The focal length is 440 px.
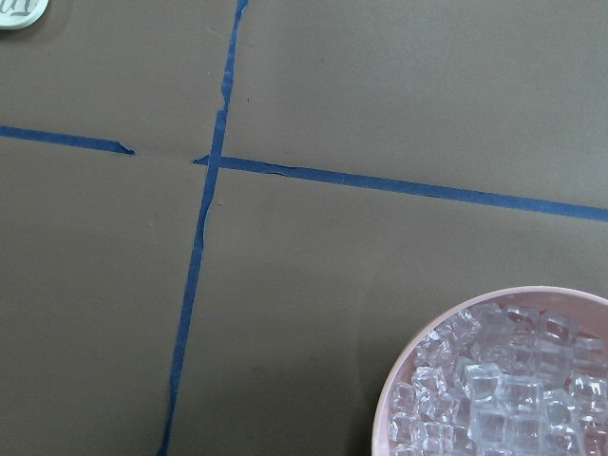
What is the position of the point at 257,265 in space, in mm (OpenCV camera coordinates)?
(-41, 34, 380)

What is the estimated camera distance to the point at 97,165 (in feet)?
1.311

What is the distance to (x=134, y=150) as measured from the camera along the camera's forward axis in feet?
1.304

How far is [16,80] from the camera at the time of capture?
41.3 centimetres

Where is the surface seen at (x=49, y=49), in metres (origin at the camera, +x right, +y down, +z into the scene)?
(-0.240, -0.166, 0.412)

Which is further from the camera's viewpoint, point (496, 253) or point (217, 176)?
point (217, 176)

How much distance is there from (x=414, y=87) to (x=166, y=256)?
26.1 centimetres

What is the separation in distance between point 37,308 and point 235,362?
188 mm

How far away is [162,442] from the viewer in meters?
0.377

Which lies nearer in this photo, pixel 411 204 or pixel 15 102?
pixel 411 204

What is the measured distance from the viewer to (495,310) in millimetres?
306

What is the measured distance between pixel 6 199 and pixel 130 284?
0.146 m

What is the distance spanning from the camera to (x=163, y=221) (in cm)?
39.0

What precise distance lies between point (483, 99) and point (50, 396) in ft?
1.501

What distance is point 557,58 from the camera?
14.47 inches

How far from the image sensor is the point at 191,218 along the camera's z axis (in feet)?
1.273

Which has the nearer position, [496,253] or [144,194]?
[496,253]

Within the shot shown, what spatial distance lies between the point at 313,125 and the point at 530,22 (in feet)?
0.665

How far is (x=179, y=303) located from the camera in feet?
1.260

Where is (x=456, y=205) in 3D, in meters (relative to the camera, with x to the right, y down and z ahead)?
(0.127, -0.017, 0.368)
